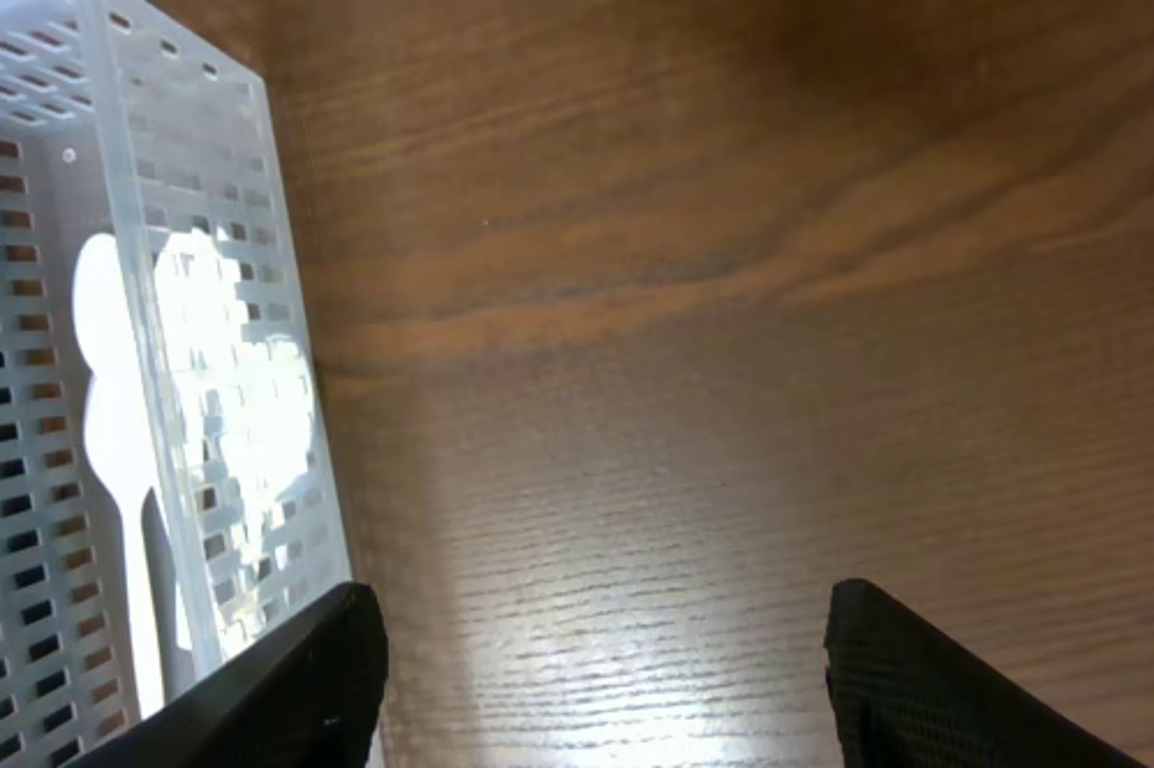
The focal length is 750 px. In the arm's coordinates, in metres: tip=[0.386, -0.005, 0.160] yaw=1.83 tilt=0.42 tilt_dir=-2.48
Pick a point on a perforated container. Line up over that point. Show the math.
Perforated container: at (68, 126)
Where the gripper would land: (680, 447)
Gap right in the image: about -0.243 m
Gap up in the image: about 0.120 m
Image right, in the arm's axes = (cos(yaw), sin(yaw)) = (cos(1.83), sin(1.83)) = (-0.256, 0.967)
Image up, in the arm's axes = (-sin(yaw), cos(yaw)) = (-0.967, -0.256)
Move = gap right * image right + gap up * image up = -0.243 * (-0.256, 0.967) + 0.120 * (-0.967, -0.256) = (-0.054, -0.266) m
Target = tip + move = (0.386, -0.005) + (-0.054, -0.266) = (0.332, -0.271) m
Length of the move = sqrt((-0.054)^2 + (-0.266)^2) = 0.271 m
Lined up before the move (within 0.02 m)? 0.271 >= 0.02, so no
